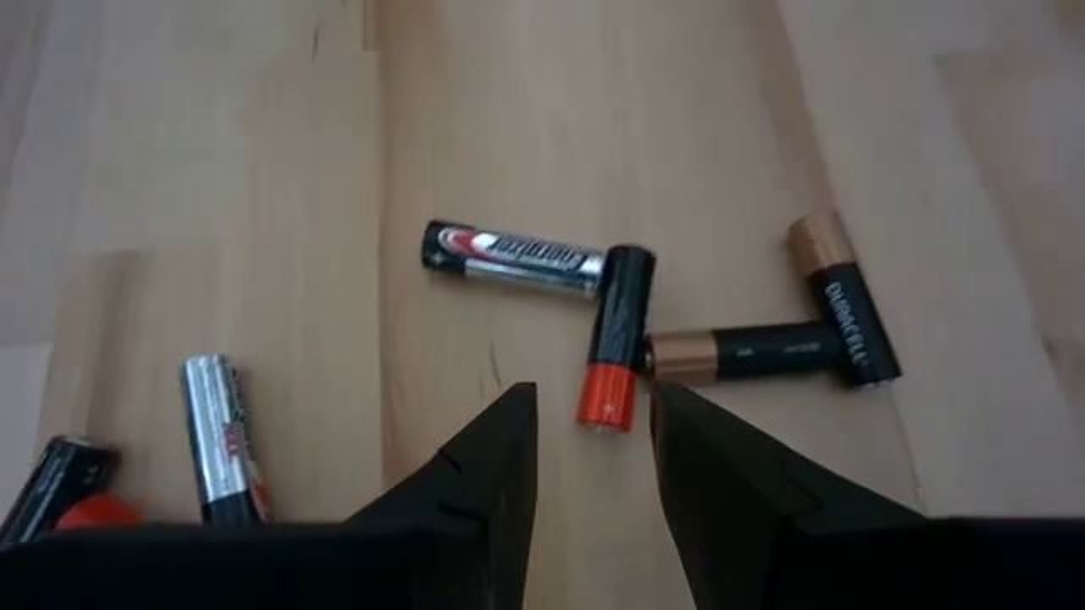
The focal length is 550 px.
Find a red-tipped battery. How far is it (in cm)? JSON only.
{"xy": [616, 354], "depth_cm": 14.1}
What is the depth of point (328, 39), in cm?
18.5
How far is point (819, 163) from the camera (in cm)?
17.0
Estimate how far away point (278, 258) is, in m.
0.161
